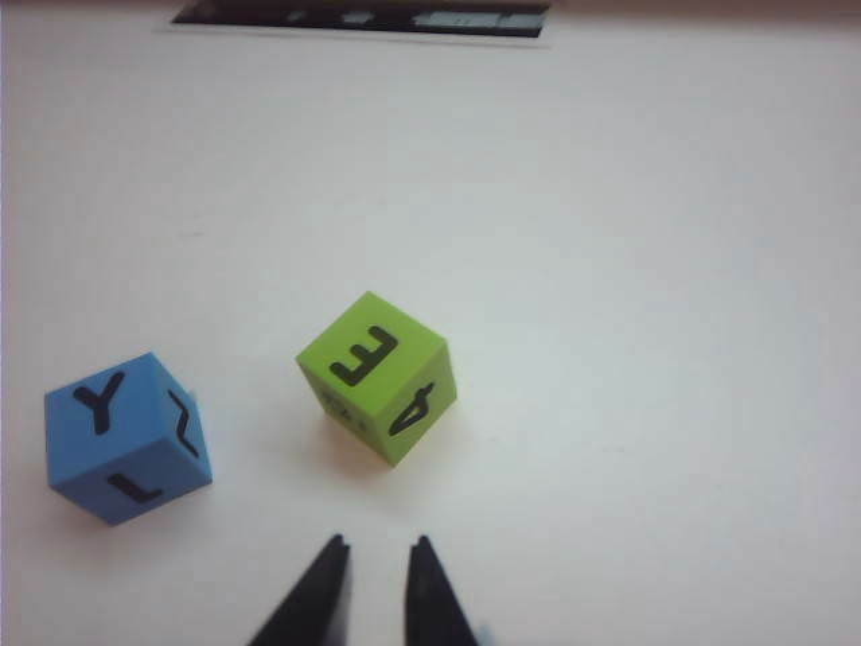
How far past the fingertips, in the pointing direction, is the blue block at pixel (x=124, y=434)?
A) 213 mm
B) 135 mm
C) 54 mm
D) 86 mm
Answer: B
What is the separation between the fingertips and the green block at pixel (x=378, y=369)?
A) 176 mm
B) 280 mm
Answer: A
In this wrist-cam shot, is the blue block at pixel (x=124, y=434) on the left or the right side of the fingers?
A) left
B) right
Answer: A
